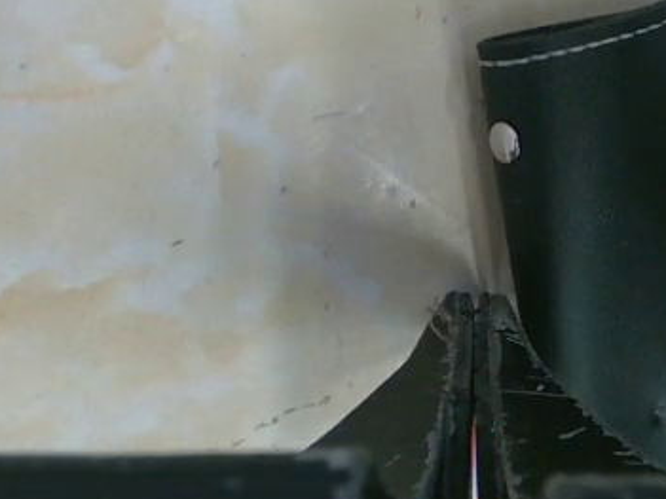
Of the two, pixel (x=295, y=406) and pixel (x=164, y=71), the one nearest the camera is pixel (x=164, y=71).
The photo places pixel (x=291, y=57) at a depth of 5.1in.
Pixel (x=517, y=29) is at a depth of 5.4in.
Depth-wise, pixel (x=327, y=298) exceeds pixel (x=105, y=490) by 4.3in.
Looking through the camera, pixel (x=112, y=160) is about 5.0in away.
